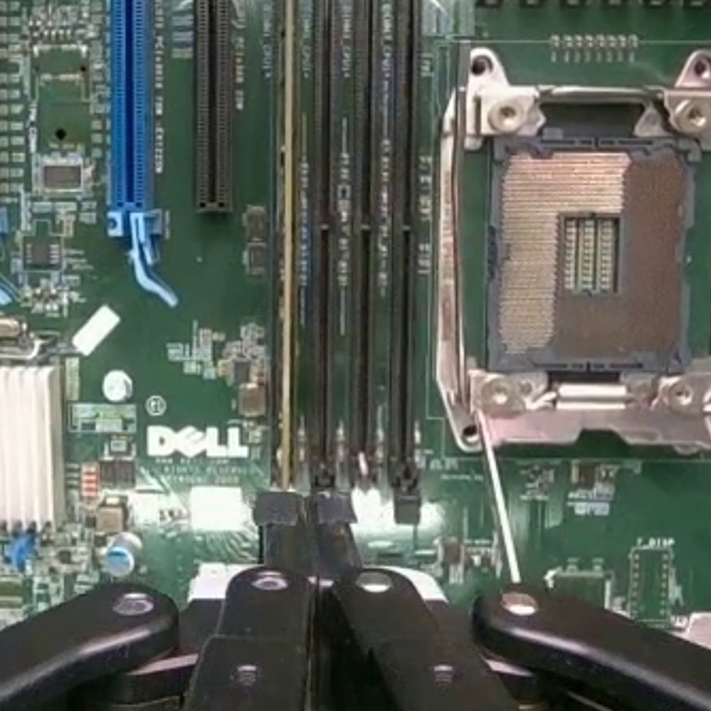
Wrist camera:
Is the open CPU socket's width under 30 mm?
no
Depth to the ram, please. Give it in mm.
208
